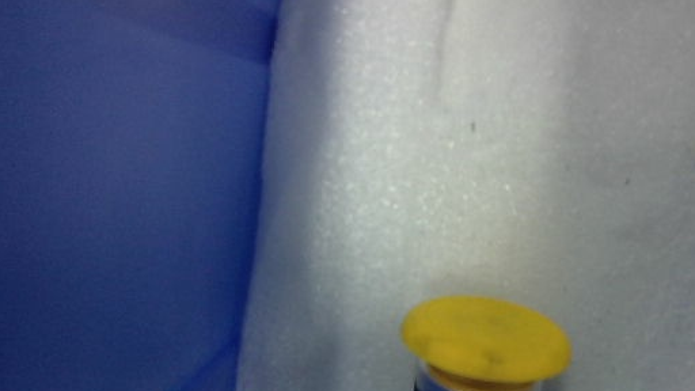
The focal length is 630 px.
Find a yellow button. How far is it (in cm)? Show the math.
Position in the image: (474, 337)
Edges: (401, 327), (571, 351)
Size in pixels = sqrt((571 - 401)^2 + (351 - 327)^2) = 172 px
Actual size: about 4.3 cm
Depth = focal length * actual size / size in pixels = 630 * 4.3 / 172 = 15.8 cm
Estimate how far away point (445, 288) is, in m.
0.162
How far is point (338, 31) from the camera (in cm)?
14.9
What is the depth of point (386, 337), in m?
0.164
